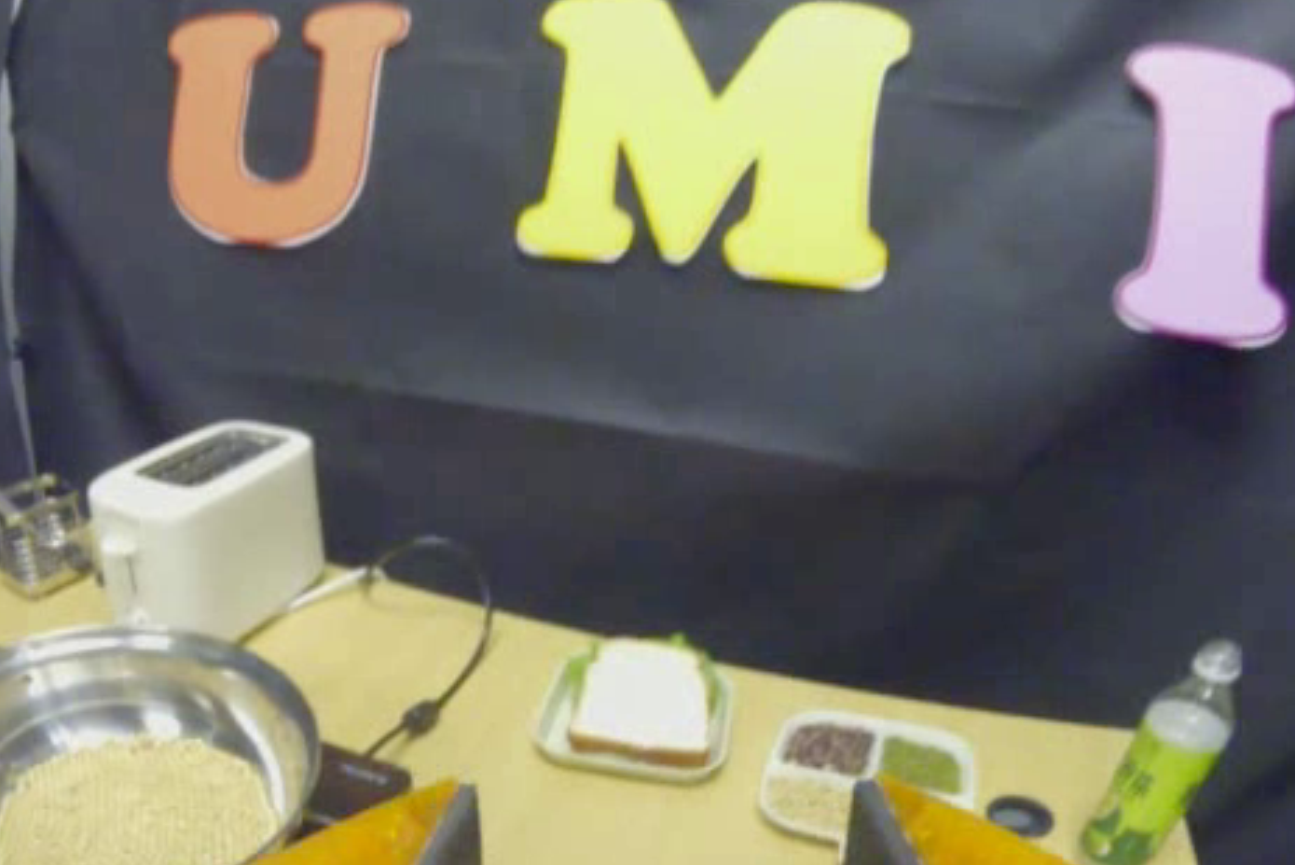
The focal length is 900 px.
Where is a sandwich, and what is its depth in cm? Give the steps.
Location: (639, 709)
Edge pixels: (574, 704), (711, 704)
Apparent size = 711 − 574 = 137 px
Actual size ≈ 10.7 cm
Distance from the camera = focal length × actual size ÷ apparent size = 900 × 10.7 ÷ 137 = 70.3 cm
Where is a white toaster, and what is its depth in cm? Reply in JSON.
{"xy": [208, 522], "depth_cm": 68.0}
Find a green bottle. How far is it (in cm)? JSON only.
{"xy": [1170, 754], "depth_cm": 47.6}
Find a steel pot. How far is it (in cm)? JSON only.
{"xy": [96, 774], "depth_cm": 44.6}
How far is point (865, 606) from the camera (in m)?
0.88
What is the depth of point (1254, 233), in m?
0.69
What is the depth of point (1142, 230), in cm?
72.7
